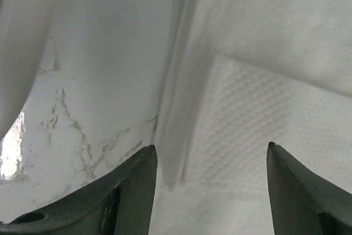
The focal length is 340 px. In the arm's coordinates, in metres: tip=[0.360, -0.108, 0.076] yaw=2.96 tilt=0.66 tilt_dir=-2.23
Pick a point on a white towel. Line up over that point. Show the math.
White towel: at (347, 32)
Where the gripper would land: (176, 113)
Error right in the picture: about 0.113 m
Error up in the picture: about 0.045 m
Picture right, in the arm's axes = (cos(yaw), sin(yaw)) = (cos(2.96), sin(2.96)) = (-0.984, 0.181)
Picture up, in the arm's axes = (-sin(yaw), cos(yaw)) = (-0.181, -0.984)
Move = error right * picture right + error up * picture up = 0.113 * (-0.984, 0.181) + 0.045 * (-0.181, -0.984) = (-0.119, -0.024) m
New position = tip + move = (0.360, -0.108) + (-0.119, -0.024) = (0.241, -0.132) m
Distance to move = sqrt((-0.119)^2 + (-0.024)^2) = 0.121 m
Lined up to begin with (within 0.02 m)? 0.121 >= 0.02, so no
